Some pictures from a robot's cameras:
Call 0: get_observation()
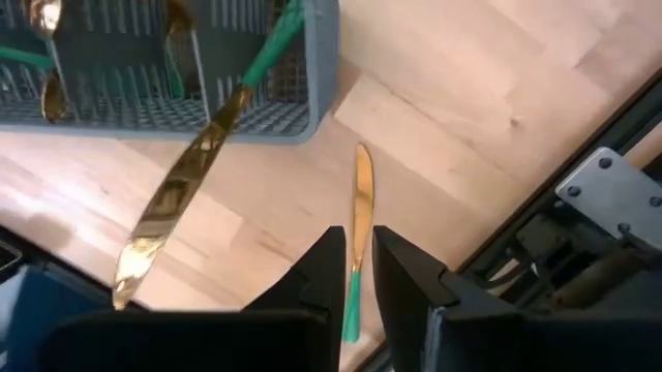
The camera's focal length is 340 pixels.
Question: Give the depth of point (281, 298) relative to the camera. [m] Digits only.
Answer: 0.062

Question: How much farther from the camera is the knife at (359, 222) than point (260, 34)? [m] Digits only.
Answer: 0.068

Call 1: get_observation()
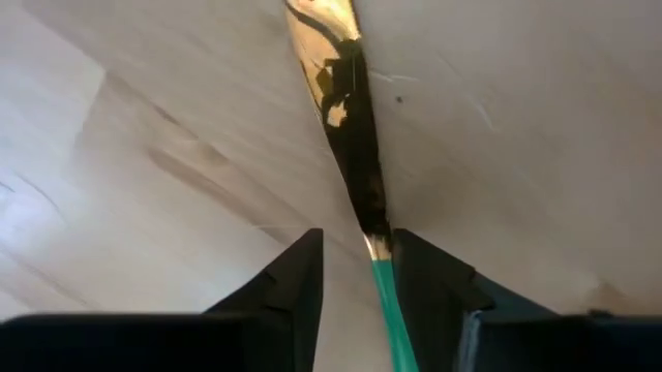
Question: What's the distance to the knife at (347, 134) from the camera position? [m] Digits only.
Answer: 0.096

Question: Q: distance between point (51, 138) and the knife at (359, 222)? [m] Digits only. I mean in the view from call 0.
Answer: 0.330

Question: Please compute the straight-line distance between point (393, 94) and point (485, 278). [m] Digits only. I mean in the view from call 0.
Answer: 0.195

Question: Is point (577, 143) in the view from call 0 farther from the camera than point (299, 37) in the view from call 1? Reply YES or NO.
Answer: YES

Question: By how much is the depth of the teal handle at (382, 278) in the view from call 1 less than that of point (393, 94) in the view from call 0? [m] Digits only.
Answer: 0.186

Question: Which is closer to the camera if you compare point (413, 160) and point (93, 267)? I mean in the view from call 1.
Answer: point (413, 160)

